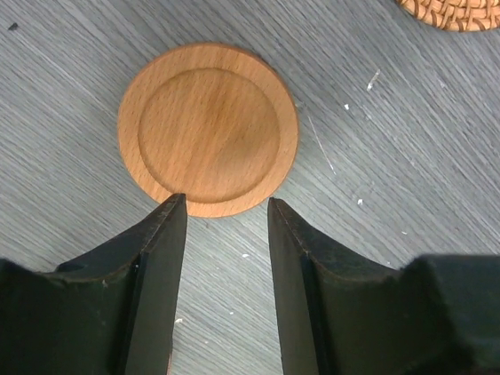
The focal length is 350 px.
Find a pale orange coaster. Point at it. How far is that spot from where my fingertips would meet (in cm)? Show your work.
Where the fingertips would meet: at (225, 202), depth ~ 14.9 cm
Pale orange coaster: at (208, 119), depth ~ 16.8 cm
Ahead = object depth - fingertip depth = 16.8 - 14.9 = 1.9 cm
Right of the fingertips ~ -0.9 cm
Down from the fingertips ~ -3.8 cm
Total distance = sqrt(ahead**2 + right**2 + down**2) = sqrt(1.9**2 + (-0.9)**2 + (-3.8)**2) = 4.3 cm
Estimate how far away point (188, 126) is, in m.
0.169
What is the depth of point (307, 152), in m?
0.184
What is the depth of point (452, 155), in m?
0.187
